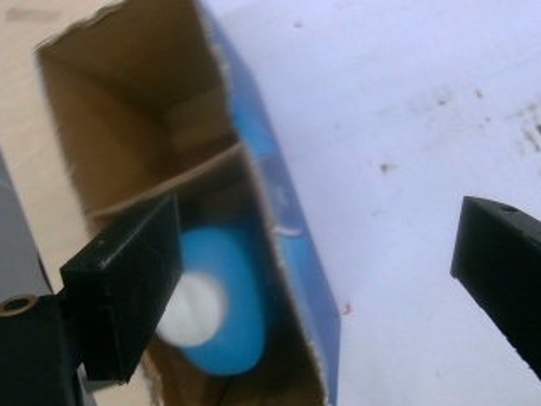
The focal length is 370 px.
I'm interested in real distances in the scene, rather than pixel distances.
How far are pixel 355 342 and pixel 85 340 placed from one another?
0.314 meters

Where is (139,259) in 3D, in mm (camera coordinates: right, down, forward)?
(-29, 12, 81)

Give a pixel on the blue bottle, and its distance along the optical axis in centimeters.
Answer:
[222, 308], 17.3 centimeters

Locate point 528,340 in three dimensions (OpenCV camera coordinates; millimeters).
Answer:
(55, 29, 76)

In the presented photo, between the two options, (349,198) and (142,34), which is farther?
(349,198)

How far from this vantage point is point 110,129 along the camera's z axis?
256mm

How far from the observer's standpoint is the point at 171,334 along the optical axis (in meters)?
0.175

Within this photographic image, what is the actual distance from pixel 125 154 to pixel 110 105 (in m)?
0.037

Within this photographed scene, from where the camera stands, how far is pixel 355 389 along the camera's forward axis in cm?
34.7

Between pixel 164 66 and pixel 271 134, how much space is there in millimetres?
98

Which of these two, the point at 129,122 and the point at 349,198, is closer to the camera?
the point at 129,122

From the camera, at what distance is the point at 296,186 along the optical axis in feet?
1.136

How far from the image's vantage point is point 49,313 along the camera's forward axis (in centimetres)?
6.4

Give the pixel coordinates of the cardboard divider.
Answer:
(178, 180)

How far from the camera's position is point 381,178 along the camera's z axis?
33.2 cm

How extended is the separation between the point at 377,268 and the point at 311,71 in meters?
0.192

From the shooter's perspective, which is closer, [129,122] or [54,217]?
[129,122]

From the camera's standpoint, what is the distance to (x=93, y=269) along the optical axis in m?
0.067

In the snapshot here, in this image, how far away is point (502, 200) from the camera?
315 millimetres
